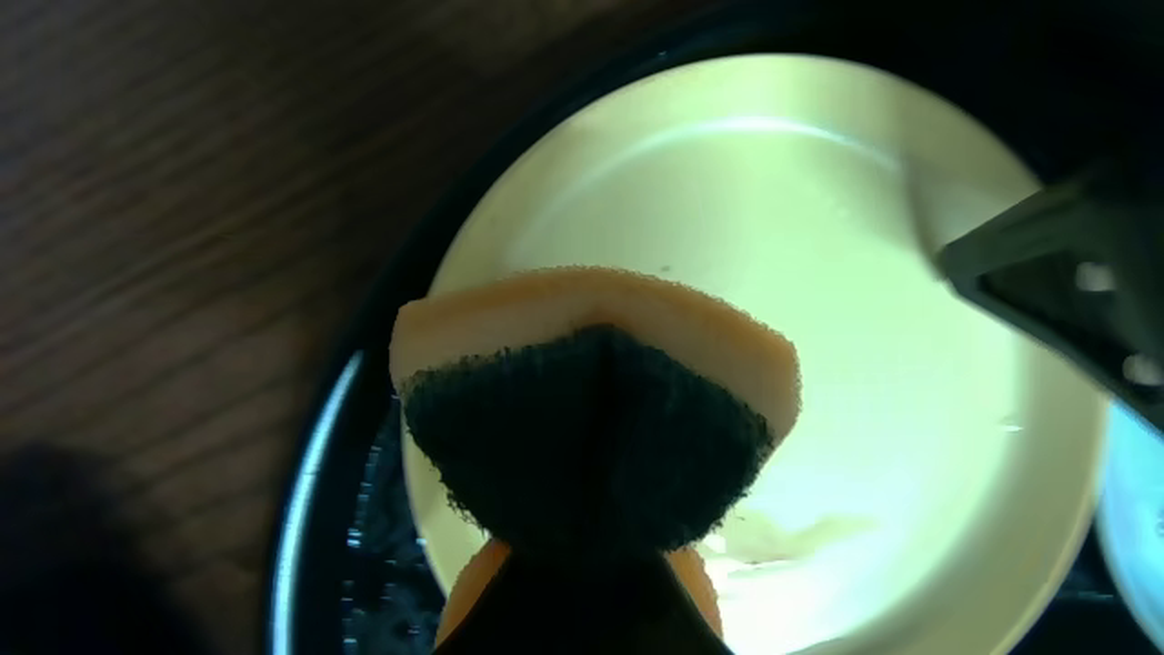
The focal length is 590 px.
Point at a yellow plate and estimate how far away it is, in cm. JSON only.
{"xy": [766, 179], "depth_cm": 16.3}
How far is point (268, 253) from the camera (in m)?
0.161
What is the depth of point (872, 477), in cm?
17.5
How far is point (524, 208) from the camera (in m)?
0.154
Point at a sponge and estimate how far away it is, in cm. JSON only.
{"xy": [601, 390], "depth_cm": 6.6}
